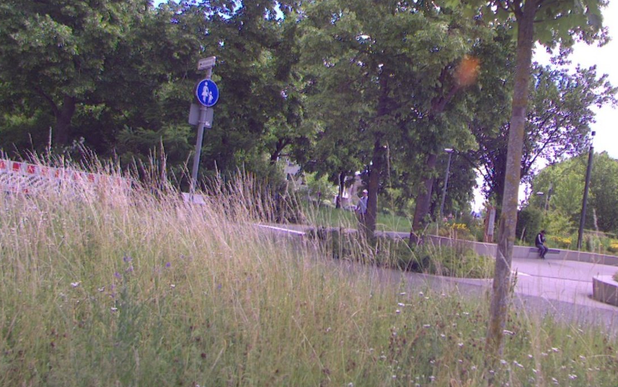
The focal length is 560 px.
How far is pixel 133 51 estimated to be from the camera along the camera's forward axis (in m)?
21.2

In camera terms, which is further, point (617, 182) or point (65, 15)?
point (617, 182)

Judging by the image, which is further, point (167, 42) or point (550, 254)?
point (550, 254)

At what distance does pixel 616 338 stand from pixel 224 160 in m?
16.4

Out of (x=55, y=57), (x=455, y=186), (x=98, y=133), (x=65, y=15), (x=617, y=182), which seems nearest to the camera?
(x=55, y=57)

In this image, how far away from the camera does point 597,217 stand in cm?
6898

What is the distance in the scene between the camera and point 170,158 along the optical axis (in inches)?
895

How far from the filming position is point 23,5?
20.3 meters

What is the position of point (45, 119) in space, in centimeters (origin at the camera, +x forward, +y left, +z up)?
(2504, 1069, 294)

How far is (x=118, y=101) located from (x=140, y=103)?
27.5 inches

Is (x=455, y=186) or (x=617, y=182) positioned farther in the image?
(x=617, y=182)

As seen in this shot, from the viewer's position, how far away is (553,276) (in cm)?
1824

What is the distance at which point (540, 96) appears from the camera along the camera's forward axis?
26.0m

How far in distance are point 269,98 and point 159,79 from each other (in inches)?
164

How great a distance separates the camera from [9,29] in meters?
19.7

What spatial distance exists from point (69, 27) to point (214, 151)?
20.5ft

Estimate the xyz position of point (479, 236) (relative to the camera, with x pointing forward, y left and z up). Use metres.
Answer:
(23.27, -7.27, -1.74)

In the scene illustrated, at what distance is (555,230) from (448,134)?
20.7m

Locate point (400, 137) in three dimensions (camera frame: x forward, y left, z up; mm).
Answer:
(15496, -2565, 1515)

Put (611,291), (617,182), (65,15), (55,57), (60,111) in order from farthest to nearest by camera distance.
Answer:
1. (617,182)
2. (60,111)
3. (65,15)
4. (55,57)
5. (611,291)

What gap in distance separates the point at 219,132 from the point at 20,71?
8.21 m

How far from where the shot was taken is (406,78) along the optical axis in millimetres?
13704

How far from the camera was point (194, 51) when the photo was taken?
2090 cm
